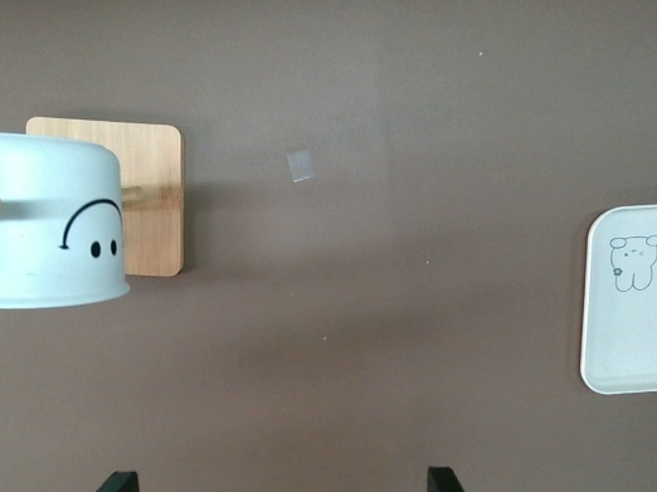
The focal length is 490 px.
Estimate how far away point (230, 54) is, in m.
0.495
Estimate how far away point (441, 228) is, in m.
0.534
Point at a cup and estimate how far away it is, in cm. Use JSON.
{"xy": [45, 249], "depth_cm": 23.9}
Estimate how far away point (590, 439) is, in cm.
59.1
